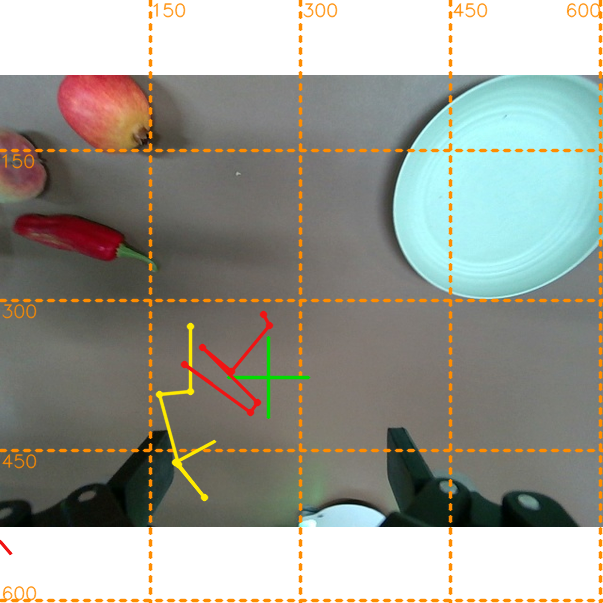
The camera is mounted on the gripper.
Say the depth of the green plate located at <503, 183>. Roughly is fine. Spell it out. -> fifteen inches
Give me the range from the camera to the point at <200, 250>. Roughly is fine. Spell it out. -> eighteen inches
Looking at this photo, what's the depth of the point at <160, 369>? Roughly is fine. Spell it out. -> twenty-one inches
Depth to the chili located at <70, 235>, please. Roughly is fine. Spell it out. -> seventeen inches
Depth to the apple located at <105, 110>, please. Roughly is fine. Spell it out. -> thirteen inches
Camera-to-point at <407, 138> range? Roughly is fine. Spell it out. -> fifteen inches
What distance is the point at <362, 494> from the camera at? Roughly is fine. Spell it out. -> twenty-five inches
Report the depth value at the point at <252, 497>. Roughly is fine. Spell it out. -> twenty-six inches
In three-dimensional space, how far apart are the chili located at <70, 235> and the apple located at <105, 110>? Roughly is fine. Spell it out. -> six inches
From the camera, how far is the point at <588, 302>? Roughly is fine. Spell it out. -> seventeen inches
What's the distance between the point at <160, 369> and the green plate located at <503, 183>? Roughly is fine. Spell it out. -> twenty inches
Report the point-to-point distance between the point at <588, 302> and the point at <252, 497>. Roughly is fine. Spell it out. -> twenty-four inches
